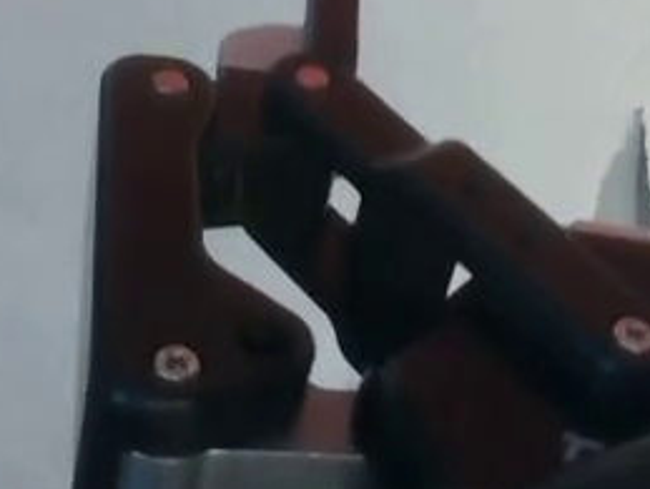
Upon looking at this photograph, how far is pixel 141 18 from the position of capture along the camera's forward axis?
632 millimetres

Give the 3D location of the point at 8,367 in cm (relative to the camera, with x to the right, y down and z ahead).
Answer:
(-16.4, 6.4, 81.3)

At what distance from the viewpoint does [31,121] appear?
2.225 ft

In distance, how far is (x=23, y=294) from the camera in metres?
0.768

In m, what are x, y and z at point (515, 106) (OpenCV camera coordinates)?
(0.083, -0.060, 0.660)

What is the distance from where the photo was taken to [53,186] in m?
0.709

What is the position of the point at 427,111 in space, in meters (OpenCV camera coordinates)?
(0.045, -0.058, 0.663)

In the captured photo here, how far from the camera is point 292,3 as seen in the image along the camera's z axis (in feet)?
2.046

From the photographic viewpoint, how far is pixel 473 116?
0.666 m

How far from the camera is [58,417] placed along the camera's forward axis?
843 mm

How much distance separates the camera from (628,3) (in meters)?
0.616

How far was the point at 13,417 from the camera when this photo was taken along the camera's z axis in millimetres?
845
